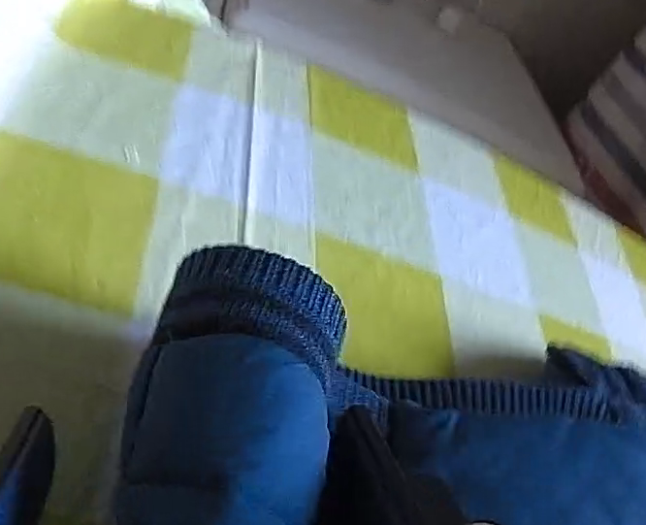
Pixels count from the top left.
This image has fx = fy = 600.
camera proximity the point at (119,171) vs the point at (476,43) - the point at (119,171)
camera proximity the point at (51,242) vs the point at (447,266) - the point at (51,242)
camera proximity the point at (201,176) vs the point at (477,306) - the point at (201,176)
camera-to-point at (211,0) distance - 22.6 in
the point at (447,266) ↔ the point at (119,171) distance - 5.2 in
